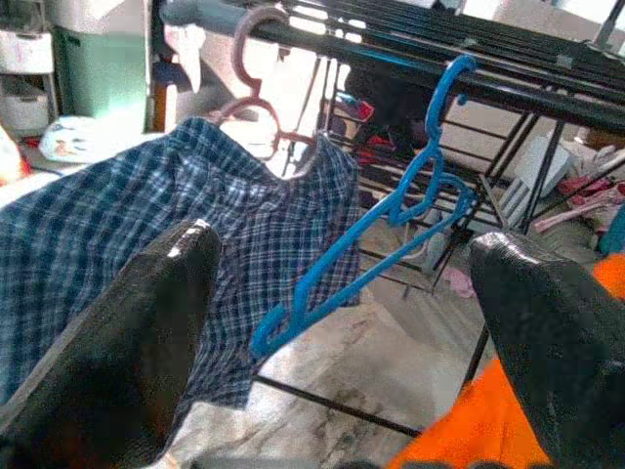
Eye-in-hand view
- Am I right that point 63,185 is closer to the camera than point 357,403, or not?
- yes
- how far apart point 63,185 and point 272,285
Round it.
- roughly 21 cm
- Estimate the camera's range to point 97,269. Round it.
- roughly 32 cm
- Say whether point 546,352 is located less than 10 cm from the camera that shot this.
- yes
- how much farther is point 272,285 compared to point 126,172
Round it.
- roughly 8 cm
